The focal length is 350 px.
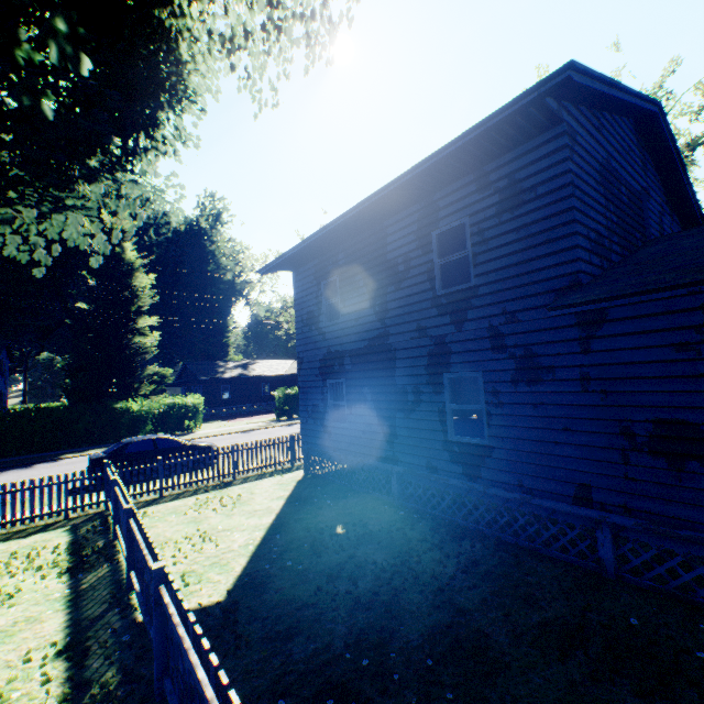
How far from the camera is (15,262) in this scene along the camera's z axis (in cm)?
4041

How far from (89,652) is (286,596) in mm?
2771

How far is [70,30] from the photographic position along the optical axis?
478 cm

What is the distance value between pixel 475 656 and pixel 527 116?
27.4ft

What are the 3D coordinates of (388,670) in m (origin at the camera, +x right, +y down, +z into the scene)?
(0.45, 3.93, 4.34)

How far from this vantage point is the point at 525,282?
6.96 metres

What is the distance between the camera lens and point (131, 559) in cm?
645

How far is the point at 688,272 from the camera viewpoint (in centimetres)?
460

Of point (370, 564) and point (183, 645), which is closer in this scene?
point (183, 645)

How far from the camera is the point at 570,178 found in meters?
6.31

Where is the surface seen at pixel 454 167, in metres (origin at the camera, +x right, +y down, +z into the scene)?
(2.23, -4.00, 7.65)

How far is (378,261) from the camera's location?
10281mm

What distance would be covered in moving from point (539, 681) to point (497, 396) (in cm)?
451

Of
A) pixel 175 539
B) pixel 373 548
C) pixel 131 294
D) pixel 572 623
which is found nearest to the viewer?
pixel 572 623

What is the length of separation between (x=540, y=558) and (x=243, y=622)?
5.37m

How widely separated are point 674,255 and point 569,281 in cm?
169

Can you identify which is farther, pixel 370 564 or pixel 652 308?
pixel 370 564

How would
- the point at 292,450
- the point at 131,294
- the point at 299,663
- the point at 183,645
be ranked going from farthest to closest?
the point at 131,294 > the point at 292,450 > the point at 299,663 > the point at 183,645

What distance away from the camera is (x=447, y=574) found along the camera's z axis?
6.29 metres

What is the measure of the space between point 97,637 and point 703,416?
9.40 metres

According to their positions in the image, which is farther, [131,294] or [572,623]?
[131,294]

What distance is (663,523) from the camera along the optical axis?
17.5 ft

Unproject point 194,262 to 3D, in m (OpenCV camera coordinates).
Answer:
(-23.59, -13.39, 52.59)
